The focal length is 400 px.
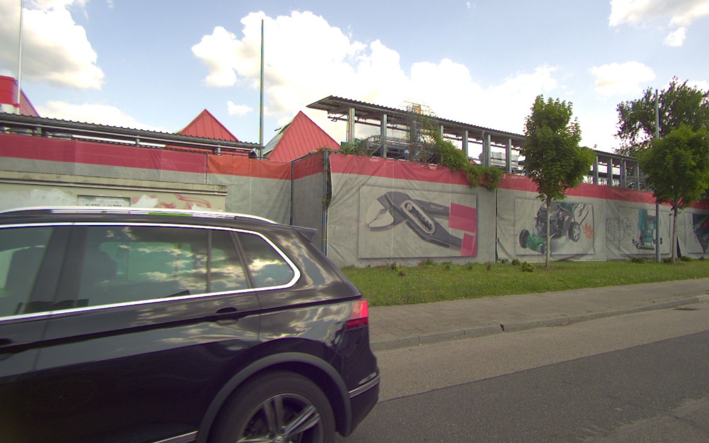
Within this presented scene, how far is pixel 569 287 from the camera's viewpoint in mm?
12131

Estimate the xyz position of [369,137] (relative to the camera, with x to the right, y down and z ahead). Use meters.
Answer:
(0.55, -3.02, 15.10)

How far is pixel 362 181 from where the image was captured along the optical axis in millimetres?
14720

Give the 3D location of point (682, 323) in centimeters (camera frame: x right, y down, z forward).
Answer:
(605, 181, 754)

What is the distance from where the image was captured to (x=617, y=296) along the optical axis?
429 inches

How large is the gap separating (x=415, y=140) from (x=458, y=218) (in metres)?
3.77

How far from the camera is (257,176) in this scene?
16.1m

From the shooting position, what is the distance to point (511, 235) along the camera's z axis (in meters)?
19.0

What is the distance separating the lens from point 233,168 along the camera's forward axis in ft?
51.0

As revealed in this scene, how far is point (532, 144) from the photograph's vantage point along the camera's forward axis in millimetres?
16984

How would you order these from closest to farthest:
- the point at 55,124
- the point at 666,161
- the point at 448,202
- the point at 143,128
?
the point at 55,124 < the point at 143,128 < the point at 448,202 < the point at 666,161

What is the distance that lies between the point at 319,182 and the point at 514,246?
10332 millimetres

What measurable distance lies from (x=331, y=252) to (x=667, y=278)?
1704cm

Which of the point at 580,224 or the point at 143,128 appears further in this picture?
the point at 580,224

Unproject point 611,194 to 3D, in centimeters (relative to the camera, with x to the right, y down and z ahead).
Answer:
(1461, -152, 2312)

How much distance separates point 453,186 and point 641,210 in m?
15.0

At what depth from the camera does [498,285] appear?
11.2 meters

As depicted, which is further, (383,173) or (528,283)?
(383,173)

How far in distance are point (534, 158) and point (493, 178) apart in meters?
1.90

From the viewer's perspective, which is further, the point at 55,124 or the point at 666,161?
the point at 666,161

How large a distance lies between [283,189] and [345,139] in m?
3.61

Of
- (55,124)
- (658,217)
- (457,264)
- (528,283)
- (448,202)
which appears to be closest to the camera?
(528,283)

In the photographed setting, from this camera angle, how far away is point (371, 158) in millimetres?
14937
